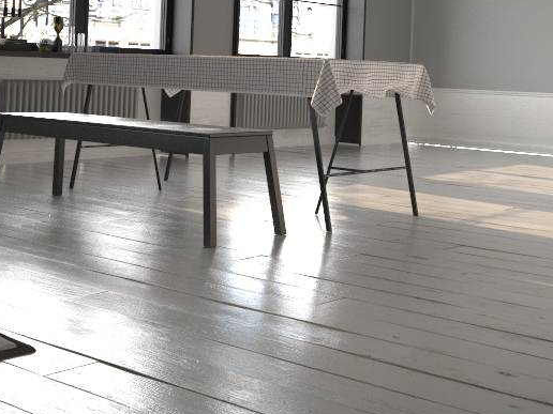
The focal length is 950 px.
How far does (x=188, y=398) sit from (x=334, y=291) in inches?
43.4

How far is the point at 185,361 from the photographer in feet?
8.02

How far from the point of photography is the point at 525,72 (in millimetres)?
9094

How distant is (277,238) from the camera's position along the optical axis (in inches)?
165

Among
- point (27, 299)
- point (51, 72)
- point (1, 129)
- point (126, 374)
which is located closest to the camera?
point (126, 374)

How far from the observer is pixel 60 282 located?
3.28 metres

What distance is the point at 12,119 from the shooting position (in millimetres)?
4872

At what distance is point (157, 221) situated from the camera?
454 centimetres

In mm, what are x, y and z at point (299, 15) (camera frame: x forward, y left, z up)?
(54980, -1295, 11206)

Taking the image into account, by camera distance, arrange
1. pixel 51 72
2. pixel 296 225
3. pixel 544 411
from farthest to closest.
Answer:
pixel 51 72
pixel 296 225
pixel 544 411

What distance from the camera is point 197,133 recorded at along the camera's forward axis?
398cm

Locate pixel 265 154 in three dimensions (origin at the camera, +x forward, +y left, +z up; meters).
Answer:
(4.22, 0.05, 0.23)

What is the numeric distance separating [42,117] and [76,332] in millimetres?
2257

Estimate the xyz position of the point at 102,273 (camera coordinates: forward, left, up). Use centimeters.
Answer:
(345, 60, -22)

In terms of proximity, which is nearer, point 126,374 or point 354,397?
point 354,397

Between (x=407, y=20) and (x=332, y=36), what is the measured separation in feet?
2.99

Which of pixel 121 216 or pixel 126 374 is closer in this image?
pixel 126 374

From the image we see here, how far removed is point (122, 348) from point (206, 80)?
7.89 feet

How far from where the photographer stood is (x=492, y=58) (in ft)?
30.6

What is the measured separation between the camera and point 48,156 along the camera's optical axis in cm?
714

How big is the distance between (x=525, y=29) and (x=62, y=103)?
457cm

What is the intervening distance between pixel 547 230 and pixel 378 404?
2616 millimetres
